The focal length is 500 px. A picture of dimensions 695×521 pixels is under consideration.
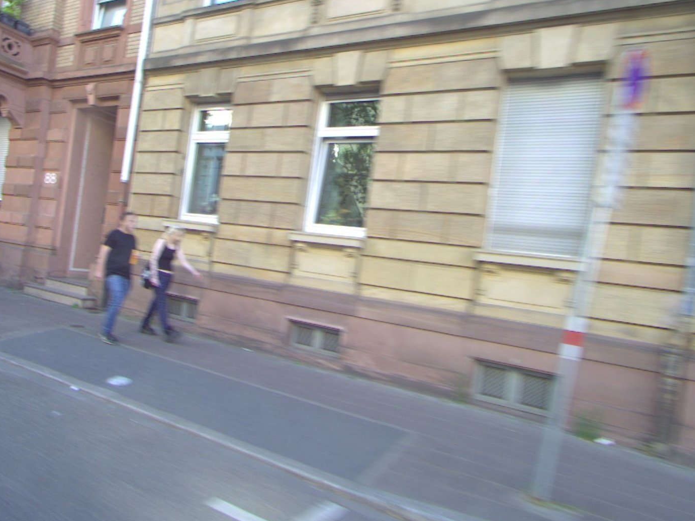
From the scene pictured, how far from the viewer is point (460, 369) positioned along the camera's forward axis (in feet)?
20.2

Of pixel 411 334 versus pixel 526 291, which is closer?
pixel 526 291

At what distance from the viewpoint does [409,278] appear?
259 inches

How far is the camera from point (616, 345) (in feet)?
18.0

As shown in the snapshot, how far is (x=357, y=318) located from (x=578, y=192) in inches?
121

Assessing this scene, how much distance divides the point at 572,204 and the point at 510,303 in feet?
4.32

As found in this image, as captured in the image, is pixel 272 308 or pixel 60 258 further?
pixel 60 258

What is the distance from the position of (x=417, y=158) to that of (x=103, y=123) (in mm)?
7941

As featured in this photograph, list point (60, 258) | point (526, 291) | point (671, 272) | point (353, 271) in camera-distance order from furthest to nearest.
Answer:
point (60, 258) > point (353, 271) > point (526, 291) > point (671, 272)

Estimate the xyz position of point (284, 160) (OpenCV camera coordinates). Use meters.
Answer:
(-0.97, -1.47, 7.58)

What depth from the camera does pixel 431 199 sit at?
6.52m

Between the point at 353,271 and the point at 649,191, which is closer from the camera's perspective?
the point at 649,191

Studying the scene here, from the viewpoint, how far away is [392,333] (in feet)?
21.5

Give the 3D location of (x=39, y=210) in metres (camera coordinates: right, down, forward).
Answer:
(-6.78, -1.05, 10.48)

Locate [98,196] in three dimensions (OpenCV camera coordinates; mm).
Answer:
(-5694, -1401, 10992)

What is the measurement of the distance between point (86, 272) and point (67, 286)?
1.20m

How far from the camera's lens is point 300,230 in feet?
24.8

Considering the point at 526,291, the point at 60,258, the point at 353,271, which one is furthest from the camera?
the point at 60,258

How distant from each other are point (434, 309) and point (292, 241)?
2351 mm

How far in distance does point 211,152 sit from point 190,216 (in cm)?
129

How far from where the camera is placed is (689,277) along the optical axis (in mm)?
5259

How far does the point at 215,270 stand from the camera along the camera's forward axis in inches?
318

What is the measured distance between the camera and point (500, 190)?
6.46 m
